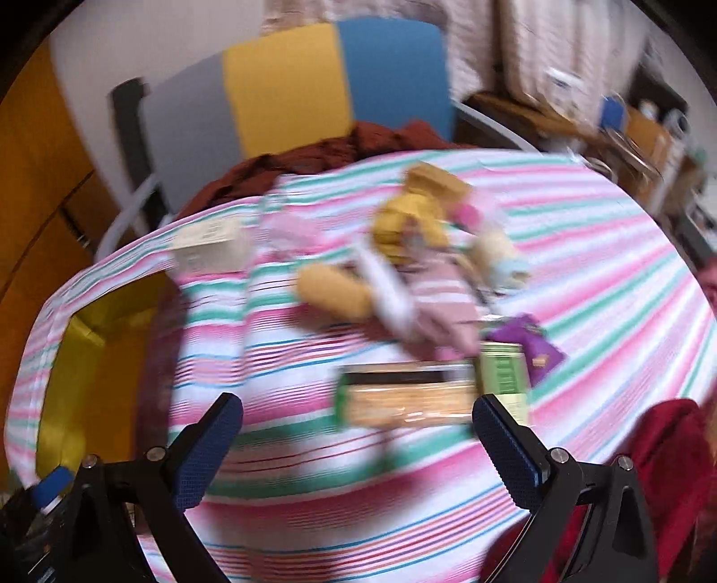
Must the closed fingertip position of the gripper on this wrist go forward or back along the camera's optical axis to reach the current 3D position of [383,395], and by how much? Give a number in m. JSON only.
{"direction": "forward", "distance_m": 0.060}

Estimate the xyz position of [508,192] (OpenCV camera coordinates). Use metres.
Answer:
(0.247, -0.197, 0.368)

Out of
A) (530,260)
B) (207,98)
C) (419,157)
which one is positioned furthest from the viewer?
(207,98)

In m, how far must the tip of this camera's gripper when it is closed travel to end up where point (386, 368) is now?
0.075

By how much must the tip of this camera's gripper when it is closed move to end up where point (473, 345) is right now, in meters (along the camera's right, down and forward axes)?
(0.077, -0.015, 0.043)

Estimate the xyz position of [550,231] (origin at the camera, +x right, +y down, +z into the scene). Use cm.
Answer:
(28.0, -12.0, 31.4)

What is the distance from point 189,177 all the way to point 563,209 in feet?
3.603

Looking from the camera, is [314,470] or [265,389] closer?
[314,470]

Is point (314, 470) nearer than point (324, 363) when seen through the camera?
Yes

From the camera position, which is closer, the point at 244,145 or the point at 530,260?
the point at 530,260

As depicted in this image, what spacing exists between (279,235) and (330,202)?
0.386ft

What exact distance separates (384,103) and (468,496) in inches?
39.44

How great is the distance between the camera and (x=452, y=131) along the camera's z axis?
0.806 m

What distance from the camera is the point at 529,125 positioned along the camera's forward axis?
62.7 centimetres

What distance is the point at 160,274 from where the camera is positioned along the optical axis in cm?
25.5

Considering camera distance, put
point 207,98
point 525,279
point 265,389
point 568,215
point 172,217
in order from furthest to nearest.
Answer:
point 172,217
point 207,98
point 568,215
point 525,279
point 265,389

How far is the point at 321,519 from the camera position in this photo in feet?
0.511

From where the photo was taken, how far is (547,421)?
17.7 centimetres

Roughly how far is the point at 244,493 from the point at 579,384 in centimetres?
30.7

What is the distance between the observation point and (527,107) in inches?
28.00

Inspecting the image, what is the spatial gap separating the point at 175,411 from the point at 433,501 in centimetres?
24.0

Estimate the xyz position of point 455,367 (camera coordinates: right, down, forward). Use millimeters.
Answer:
(75, 40, 196)

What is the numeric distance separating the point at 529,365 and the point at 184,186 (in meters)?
1.111

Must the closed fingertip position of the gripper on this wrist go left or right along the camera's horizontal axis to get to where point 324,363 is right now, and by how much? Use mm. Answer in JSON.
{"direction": "left", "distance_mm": 29}

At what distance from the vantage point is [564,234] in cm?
30.9

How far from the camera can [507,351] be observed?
19.2 cm

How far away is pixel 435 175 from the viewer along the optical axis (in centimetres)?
29.9
